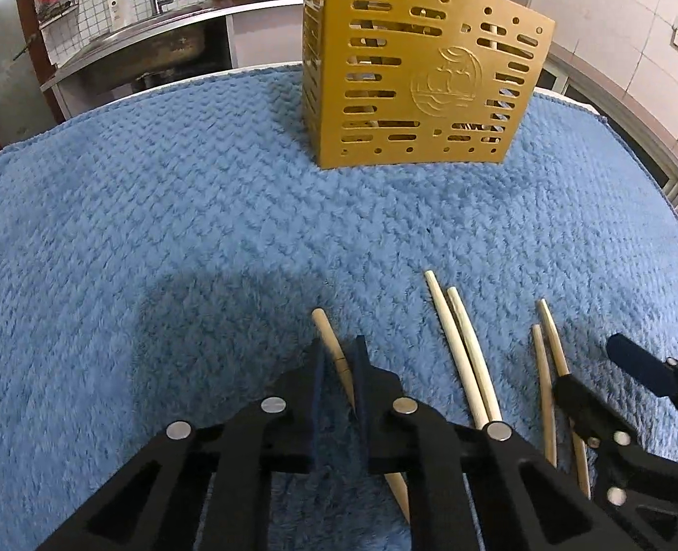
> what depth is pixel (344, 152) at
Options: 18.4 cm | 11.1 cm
18.4 cm
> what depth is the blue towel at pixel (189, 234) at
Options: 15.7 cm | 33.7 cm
15.7 cm
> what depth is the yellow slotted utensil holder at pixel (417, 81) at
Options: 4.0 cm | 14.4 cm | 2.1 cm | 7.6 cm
14.4 cm
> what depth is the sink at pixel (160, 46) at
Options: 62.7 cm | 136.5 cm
62.7 cm
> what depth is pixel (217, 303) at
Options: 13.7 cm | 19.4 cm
13.7 cm
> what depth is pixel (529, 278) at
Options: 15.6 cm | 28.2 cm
15.6 cm
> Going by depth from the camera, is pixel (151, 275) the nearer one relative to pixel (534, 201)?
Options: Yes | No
Yes
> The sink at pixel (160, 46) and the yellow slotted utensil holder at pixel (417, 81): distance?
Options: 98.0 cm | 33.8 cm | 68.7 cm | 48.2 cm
98.0 cm
